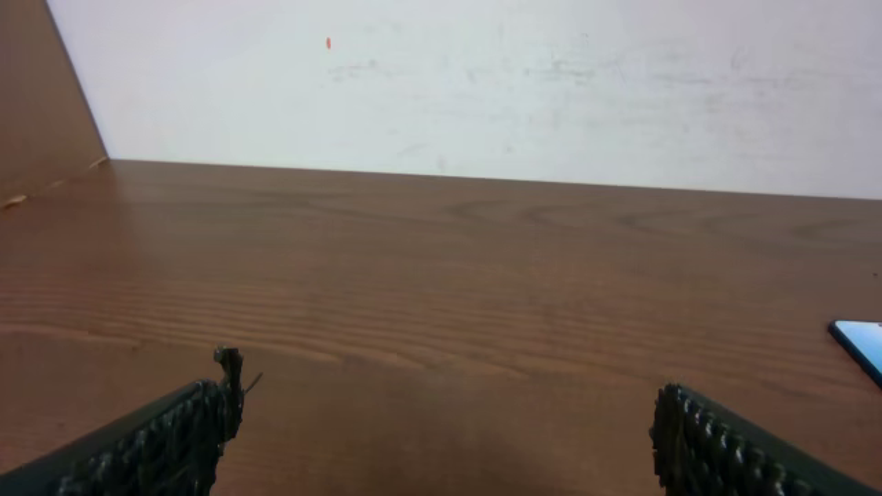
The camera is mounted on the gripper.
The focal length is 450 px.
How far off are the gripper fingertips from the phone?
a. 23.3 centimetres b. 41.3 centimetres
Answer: b. 41.3 centimetres
